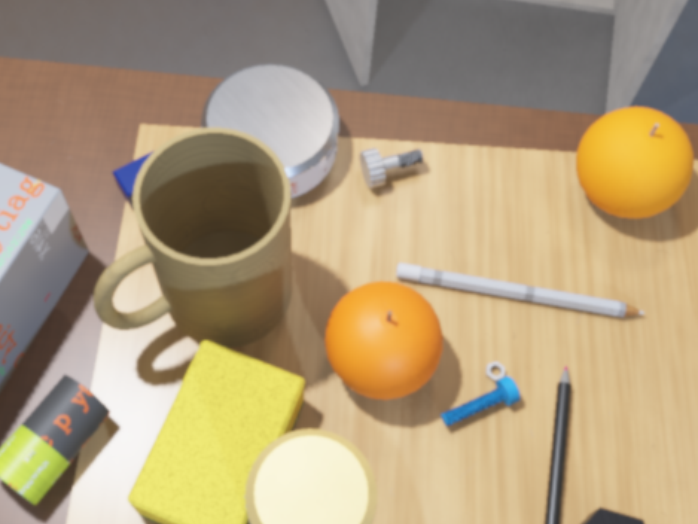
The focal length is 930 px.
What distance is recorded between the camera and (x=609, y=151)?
0.542 metres

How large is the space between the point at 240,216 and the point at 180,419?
5.04 inches

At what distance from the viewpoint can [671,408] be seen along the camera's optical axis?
21.05 inches

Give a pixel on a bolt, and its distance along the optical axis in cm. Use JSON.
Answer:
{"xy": [484, 401], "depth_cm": 51.9}

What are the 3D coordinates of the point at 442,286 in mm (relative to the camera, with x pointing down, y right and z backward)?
(15, 56, -560)

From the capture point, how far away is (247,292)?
0.473m

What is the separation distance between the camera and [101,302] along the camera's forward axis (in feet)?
1.510

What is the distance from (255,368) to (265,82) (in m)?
0.187

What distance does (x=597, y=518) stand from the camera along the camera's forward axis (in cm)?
48.6

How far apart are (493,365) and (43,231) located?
0.855 feet

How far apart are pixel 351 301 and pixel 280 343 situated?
0.213ft

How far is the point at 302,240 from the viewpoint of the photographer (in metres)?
0.568

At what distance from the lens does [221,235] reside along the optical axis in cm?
56.3

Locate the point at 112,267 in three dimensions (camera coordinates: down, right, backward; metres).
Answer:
(0.003, -0.116, -0.449)

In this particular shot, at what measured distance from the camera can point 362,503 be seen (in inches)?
14.60

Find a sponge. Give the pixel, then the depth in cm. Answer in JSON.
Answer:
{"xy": [215, 445], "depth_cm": 47.5}
